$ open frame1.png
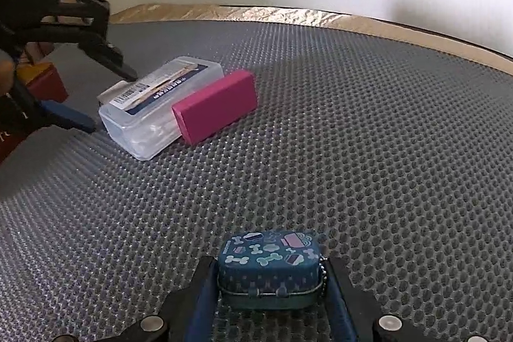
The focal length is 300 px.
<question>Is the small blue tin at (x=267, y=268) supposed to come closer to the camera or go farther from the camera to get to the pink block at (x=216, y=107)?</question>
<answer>farther</answer>
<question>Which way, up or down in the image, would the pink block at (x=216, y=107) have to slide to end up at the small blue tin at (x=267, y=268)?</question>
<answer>down</answer>
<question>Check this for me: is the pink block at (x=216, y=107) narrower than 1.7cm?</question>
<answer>no</answer>
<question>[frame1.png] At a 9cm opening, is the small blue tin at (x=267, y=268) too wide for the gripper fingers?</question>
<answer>no</answer>
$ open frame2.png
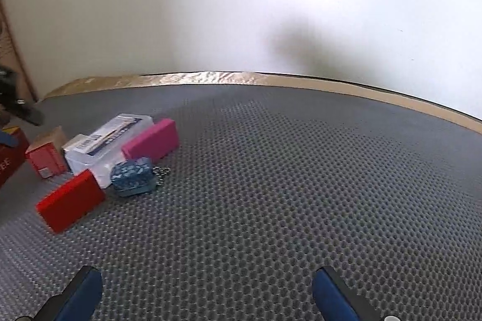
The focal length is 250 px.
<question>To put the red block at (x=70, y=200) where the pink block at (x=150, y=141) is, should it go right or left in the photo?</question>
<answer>right</answer>
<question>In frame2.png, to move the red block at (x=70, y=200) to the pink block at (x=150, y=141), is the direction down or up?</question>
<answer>up</answer>
